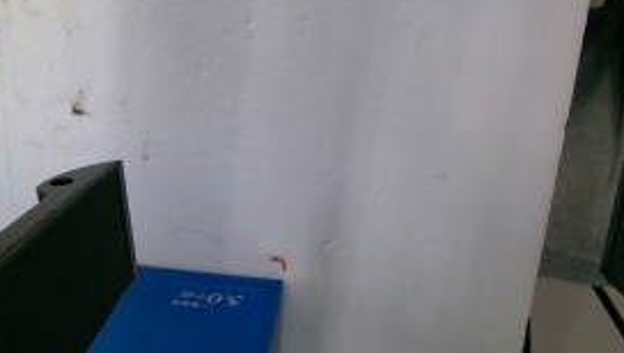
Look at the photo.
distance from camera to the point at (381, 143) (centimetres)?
26.3 cm
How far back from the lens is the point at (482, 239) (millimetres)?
274 mm
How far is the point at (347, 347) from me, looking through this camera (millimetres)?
295 mm
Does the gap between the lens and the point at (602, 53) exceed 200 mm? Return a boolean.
True
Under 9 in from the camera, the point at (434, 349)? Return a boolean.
False
